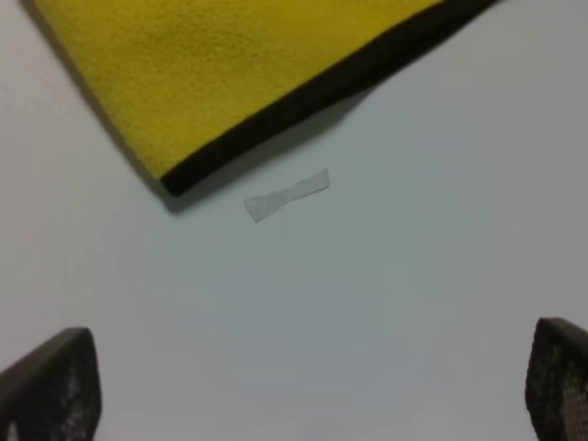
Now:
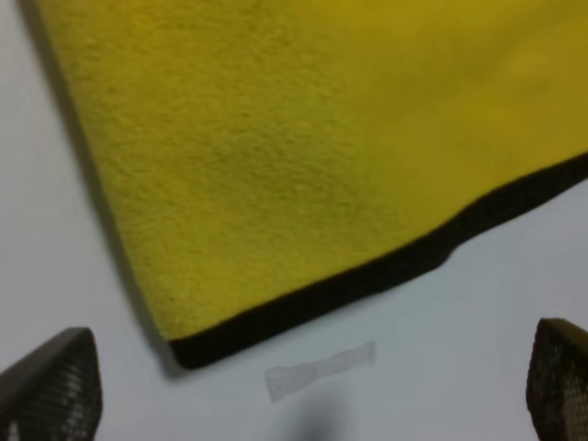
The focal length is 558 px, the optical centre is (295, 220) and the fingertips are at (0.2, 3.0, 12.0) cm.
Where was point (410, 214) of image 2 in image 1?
[309, 52]
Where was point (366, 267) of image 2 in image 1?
[285, 99]
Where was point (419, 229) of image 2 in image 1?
[321, 63]
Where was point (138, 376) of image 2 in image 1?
[149, 214]
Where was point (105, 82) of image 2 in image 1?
[64, 5]
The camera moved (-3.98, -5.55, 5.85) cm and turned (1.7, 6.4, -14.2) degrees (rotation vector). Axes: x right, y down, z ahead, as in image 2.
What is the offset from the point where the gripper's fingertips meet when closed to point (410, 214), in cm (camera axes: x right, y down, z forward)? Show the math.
Same point in image 1: (309, 52)
Lens distortion: small
With the camera's turn undone = (309, 52) rotated by (-1.7, -6.4, 14.2) degrees = (286, 71)
Parallax in y = 71 - 214 = -143 px
Pixels from centre = 71 - 220 = -149 px
Depth = (focal length * move down - pixels from centre * move ahead) / parallax = (558 * (-5.55) - (-149) * 5.85) / (-143) = (-3096.9 - (-871.65)) / (-143) = -2225.25 / (-143) = 15.6 cm
Right of the camera = (x - centre x) * depth / focal length = (410 - 295) * 15.6 / 558 = 3.2 cm
Down from the camera = (y - centre y) * depth / focal length = (214 - 220) * 15.6 / 558 = -0.2 cm
Offset = (right, down, depth) - fingertips = (3.2, -0.2, 15.6) - (0.2, 3.0, 12.0) = (3.0, -3.2, 3.6) cm
Between the fingers? no
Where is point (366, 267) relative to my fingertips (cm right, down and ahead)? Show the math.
Same point in image 1: (285, 99)
Lens distortion: small
With the camera's turn undone = (285, 99) rotated by (-1.7, -6.4, 14.2) degrees = (251, 109)
Parallax in y = 109 - 267 = -158 px
Pixels from centre = 109 - 220 = -111 px
Depth = (focal length * move down - pixels from centre * move ahead) / parallax = (558 * (-5.55) - (-111) * 5.85) / (-158) = (-3096.9 - (-649.35)) / (-158) = -2447.55 / (-158) = 15.5 cm
Right of the camera = (x - centre x) * depth / focal length = (366 - 295) * 15.5 / 558 = 2.0 cm
Down from the camera = (y - centre y) * depth / focal length = (267 - 220) * 15.5 / 558 = 1.3 cm
Offset = (right, down, depth) - fingertips = (2.0, 1.3, 15.5) - (0.2, 3.0, 12.0) = (1.8, -1.7, 3.5) cm
Between the fingers? no
